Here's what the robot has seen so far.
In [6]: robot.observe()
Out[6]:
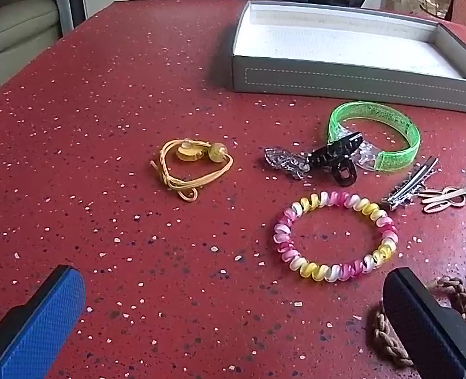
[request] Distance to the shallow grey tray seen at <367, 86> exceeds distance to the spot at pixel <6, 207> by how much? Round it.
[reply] about 8 centimeters
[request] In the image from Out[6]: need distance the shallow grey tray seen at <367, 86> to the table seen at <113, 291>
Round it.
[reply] about 27 centimeters
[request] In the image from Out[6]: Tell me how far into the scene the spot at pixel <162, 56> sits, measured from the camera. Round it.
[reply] about 39 centimeters
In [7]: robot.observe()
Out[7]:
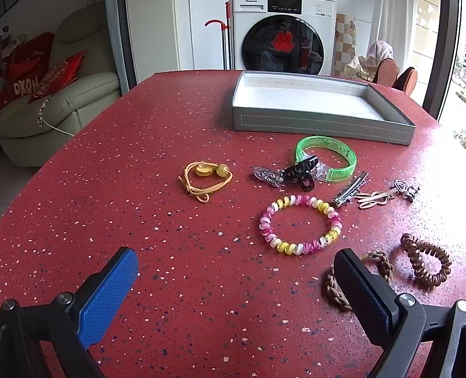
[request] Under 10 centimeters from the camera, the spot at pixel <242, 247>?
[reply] no
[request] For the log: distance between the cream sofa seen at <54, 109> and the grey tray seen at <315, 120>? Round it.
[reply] about 109 centimeters
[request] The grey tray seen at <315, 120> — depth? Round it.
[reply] about 29 centimeters
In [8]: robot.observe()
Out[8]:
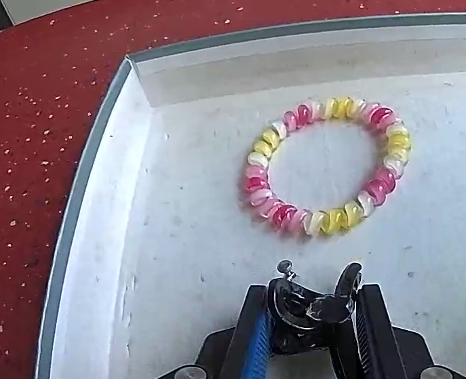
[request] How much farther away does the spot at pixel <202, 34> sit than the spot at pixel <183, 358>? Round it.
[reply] about 12 centimeters
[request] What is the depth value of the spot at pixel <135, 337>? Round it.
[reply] about 15 centimeters
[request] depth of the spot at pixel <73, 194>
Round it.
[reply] about 15 centimeters
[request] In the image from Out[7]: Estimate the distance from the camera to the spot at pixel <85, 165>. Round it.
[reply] about 28 centimeters
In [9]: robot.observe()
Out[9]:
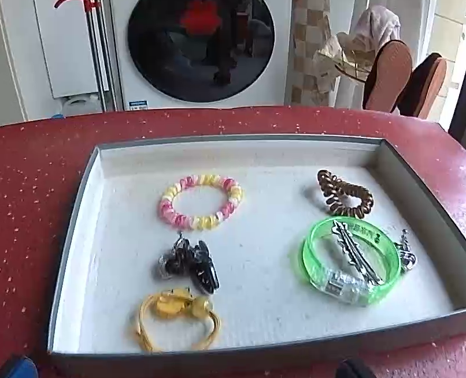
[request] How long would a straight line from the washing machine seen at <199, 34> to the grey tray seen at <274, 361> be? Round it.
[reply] about 115 centimeters
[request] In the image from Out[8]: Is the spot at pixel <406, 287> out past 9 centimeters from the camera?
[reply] yes
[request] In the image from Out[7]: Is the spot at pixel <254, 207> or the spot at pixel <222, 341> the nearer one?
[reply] the spot at pixel <222, 341>
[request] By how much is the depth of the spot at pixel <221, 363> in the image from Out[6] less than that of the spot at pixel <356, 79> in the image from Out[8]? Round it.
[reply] 4 centimeters
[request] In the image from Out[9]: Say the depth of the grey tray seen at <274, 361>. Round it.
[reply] about 17 centimeters
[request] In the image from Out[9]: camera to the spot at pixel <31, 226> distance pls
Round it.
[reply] about 27 centimeters
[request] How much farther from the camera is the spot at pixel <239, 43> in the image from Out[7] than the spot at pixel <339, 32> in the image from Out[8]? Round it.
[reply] 101 centimeters
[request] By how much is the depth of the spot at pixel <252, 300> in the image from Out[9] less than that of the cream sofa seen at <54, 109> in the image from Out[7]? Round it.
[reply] 57 centimeters
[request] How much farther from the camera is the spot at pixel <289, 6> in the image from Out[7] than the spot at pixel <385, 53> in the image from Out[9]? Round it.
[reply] 17 centimeters
